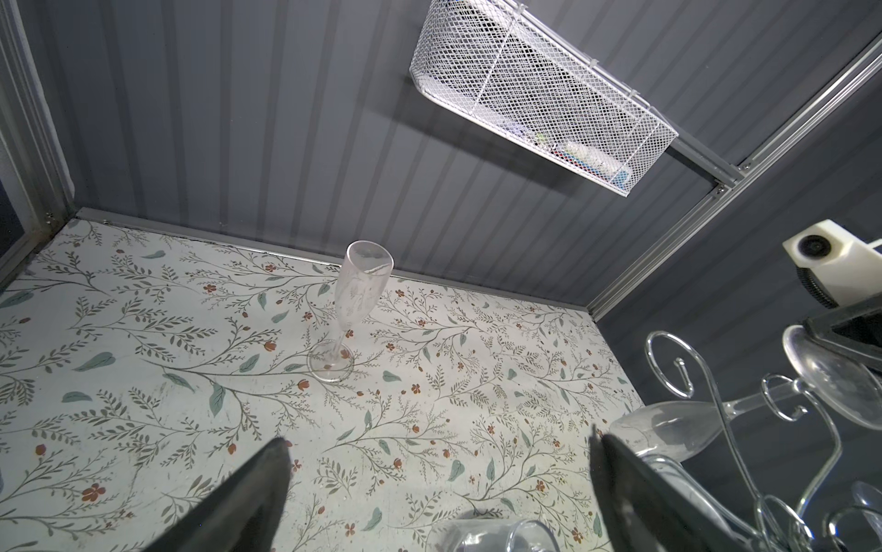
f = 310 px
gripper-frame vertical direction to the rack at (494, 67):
Up.
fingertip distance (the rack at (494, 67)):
38 cm.
